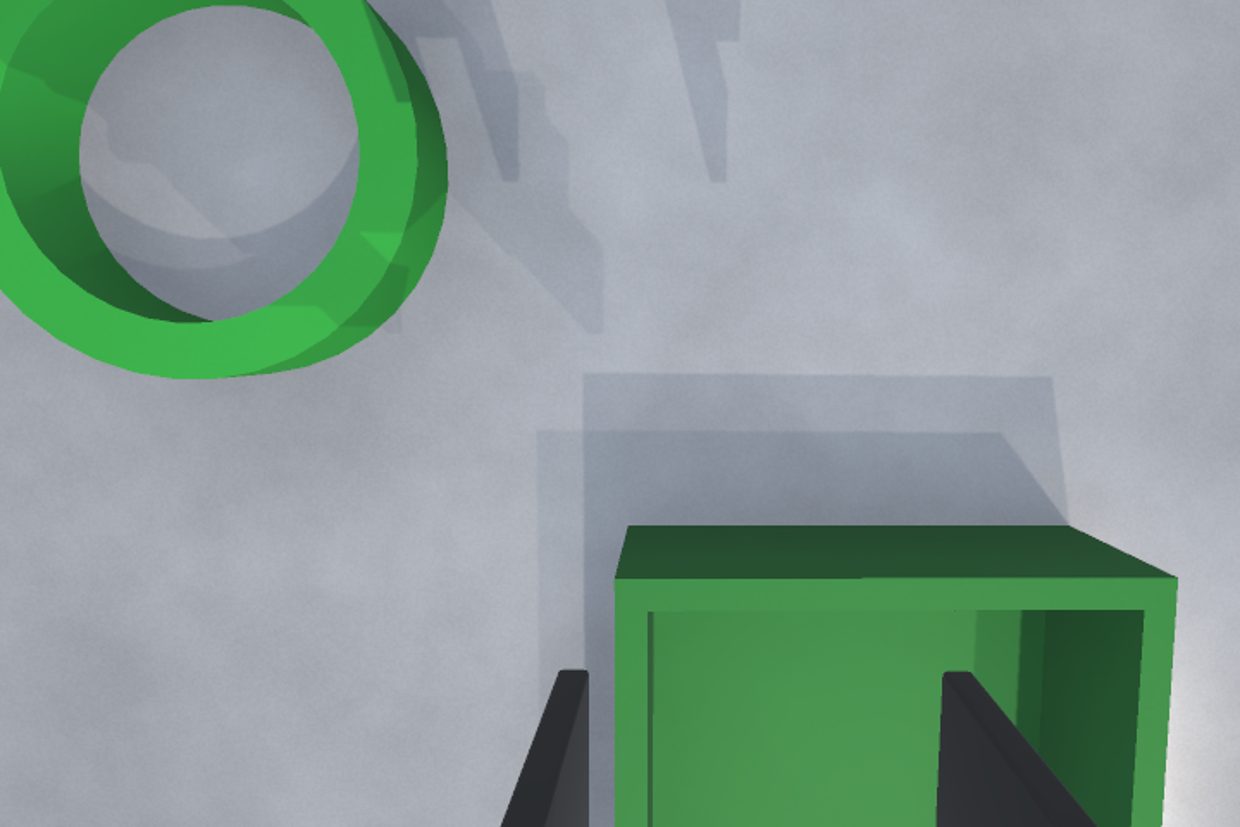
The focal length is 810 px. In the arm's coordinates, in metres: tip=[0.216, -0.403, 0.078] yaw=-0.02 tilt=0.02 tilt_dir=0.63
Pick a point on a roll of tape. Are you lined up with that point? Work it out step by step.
Roll of tape: at (66, 247)
Spot straight below the gripper: (729, 587)
Gap right in the picture ≈ -0.149 m
Gap up in the picture ≈ 0.069 m
Picture right, in the arm's axes = (cos(yaw), sin(yaw)) = (cos(-0.02), sin(-0.02)) = (1.000, -0.020)
Picture up, in the arm's axes = (-sin(yaw), cos(yaw)) = (0.020, 1.000)
Move = gap right * picture right + gap up * picture up = -0.149 * (1.000, -0.020) + 0.069 * (0.020, 1.000) = (-0.148, 0.072) m
Goal = tip + move = (0.216, -0.403) + (-0.148, 0.072) = (0.068, -0.331) m
Distance to move = sqrt((-0.148)^2 + 0.072^2) = 0.165 m
Lined up (within 0.02 m)? 0.165 >= 0.02, so no
